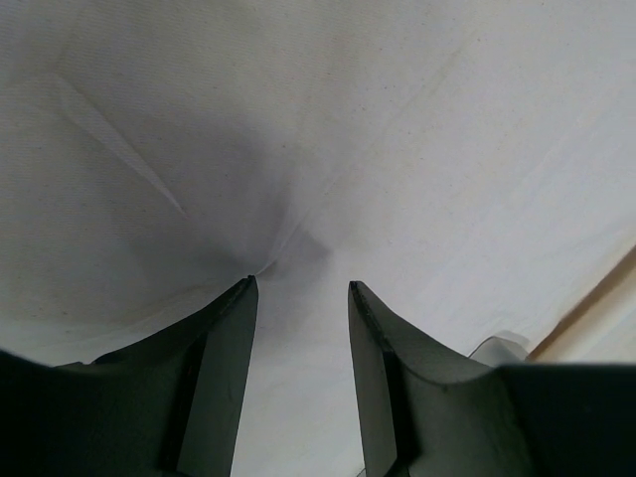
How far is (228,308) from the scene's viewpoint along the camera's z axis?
10.8cm

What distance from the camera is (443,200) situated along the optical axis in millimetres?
190

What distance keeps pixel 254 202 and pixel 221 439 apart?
7.6 centimetres

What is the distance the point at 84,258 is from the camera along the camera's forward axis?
0.120 meters

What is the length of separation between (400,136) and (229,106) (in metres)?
0.071

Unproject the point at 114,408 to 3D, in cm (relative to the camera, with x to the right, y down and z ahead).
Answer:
(-2.7, 2.2, 5.1)

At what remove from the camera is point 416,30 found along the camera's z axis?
131mm

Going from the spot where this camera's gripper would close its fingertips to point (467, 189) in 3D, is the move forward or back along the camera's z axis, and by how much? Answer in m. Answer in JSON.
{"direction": "forward", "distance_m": 0.044}

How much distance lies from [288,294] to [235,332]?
63mm

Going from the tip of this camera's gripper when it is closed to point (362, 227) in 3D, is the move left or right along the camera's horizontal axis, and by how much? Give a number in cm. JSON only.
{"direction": "right", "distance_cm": 2.6}

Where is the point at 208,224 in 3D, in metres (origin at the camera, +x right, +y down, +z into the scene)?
(-0.037, -0.006, 0.135)

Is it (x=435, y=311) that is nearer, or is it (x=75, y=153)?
(x=75, y=153)

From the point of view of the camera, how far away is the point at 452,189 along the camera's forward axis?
188 millimetres

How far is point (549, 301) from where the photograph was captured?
34.3cm

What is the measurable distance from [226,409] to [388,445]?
5.2cm

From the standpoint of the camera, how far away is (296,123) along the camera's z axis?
0.424ft

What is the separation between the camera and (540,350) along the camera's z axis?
1.351ft

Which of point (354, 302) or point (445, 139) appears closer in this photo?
point (354, 302)

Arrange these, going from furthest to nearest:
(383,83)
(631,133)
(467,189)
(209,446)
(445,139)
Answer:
(631,133), (467,189), (445,139), (383,83), (209,446)

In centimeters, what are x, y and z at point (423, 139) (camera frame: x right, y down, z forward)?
(4.4, -4.2, 16.1)

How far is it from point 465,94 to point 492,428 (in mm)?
151

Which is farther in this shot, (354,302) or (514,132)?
(514,132)

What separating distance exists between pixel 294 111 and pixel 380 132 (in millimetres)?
38

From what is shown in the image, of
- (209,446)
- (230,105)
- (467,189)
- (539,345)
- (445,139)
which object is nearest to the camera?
(209,446)

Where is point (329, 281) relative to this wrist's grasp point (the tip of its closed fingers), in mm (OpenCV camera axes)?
(12, 1, 34)

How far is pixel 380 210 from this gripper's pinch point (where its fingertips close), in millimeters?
52

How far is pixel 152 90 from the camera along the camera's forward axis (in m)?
0.103
